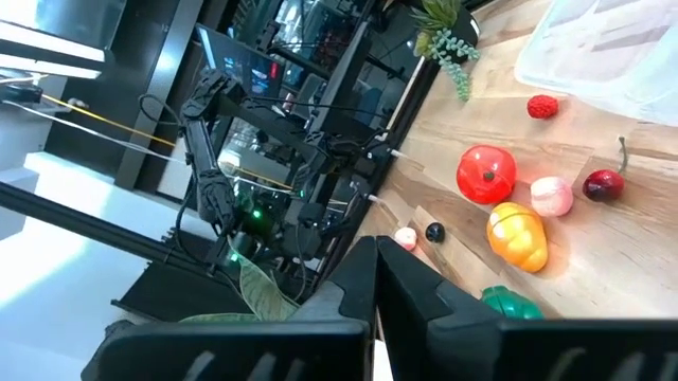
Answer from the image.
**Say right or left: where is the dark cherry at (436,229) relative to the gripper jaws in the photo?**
right

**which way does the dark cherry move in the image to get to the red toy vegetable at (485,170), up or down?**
up

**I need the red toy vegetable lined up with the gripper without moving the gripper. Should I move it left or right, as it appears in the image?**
left

